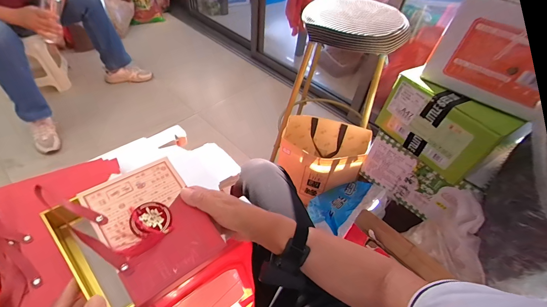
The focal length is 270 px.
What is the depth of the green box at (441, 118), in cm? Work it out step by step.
Endpoints: (398, 75), (509, 136)
Real span ~ 30.2 cm
Apparent span = sqrt((509 - 398)**2 + (136 - 75)**2) = 127 px
Distance = focal length * real span / apparent span = 270 * 30.2 / 127 = 64.2 cm
